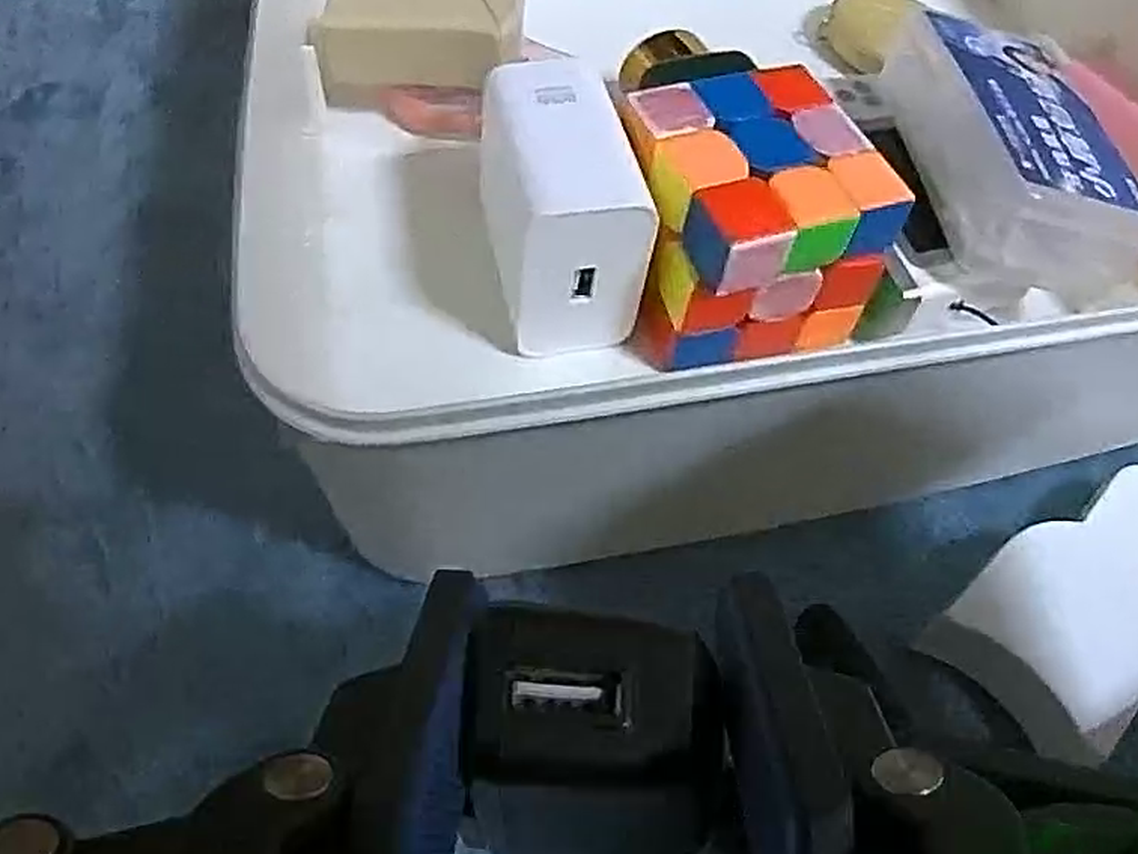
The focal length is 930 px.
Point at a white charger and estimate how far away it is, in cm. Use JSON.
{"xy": [565, 214], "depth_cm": 19.4}
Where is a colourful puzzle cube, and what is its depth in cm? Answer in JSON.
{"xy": [768, 214], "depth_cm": 19.8}
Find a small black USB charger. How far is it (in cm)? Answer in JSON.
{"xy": [572, 719], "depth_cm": 9.5}
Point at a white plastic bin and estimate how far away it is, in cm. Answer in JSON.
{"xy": [744, 425], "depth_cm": 15.1}
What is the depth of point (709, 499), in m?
0.181
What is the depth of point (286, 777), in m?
0.074
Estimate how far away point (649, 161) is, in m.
0.212
